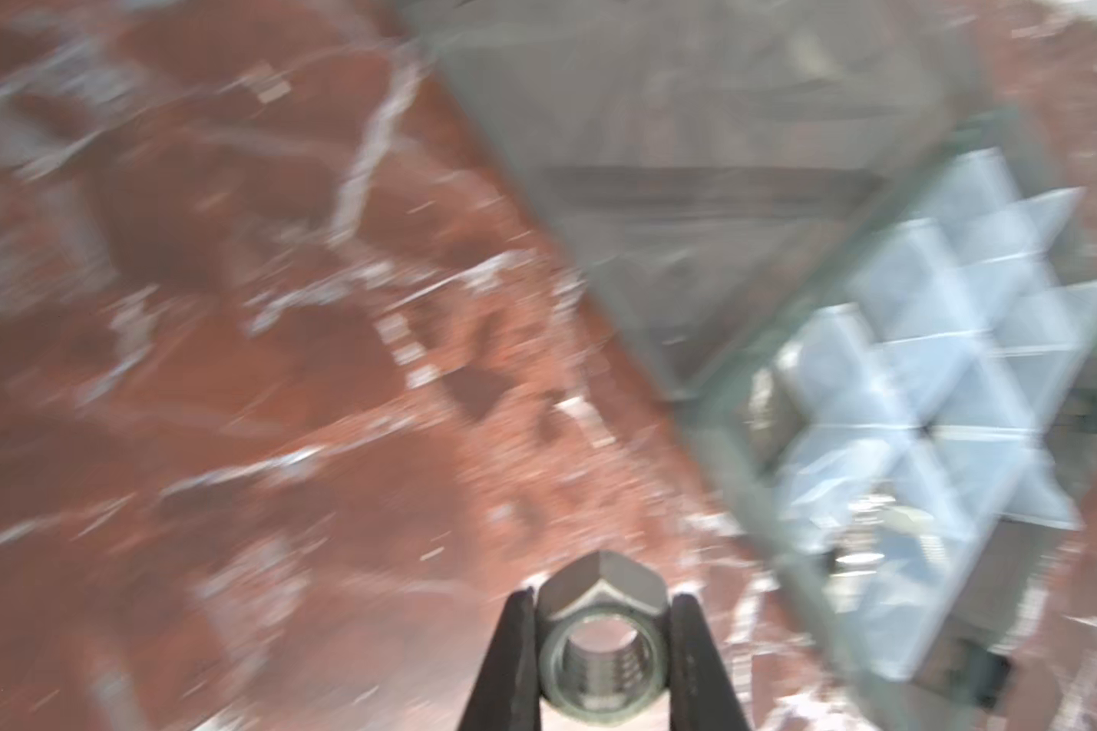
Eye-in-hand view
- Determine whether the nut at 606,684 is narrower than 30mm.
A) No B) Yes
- B)
